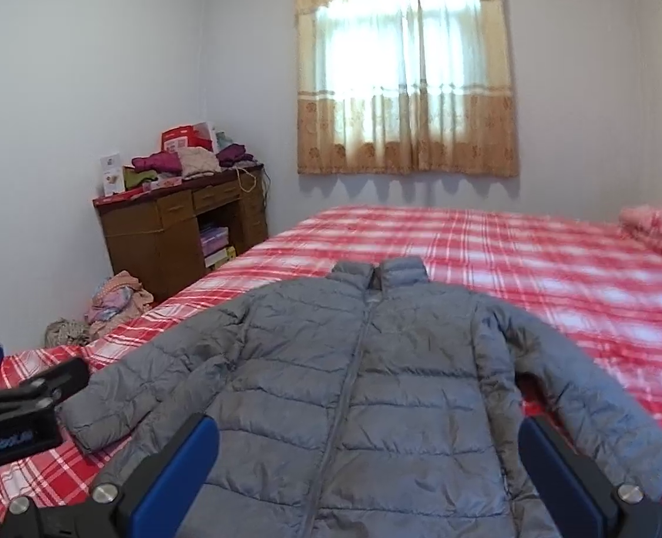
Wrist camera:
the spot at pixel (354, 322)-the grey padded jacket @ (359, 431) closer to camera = The grey padded jacket @ (359, 431).
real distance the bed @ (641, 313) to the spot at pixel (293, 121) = 100 inches.
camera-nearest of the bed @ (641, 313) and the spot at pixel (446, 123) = The bed @ (641, 313).
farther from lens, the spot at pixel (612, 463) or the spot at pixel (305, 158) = The spot at pixel (305, 158).
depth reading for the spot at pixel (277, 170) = 108 inches.
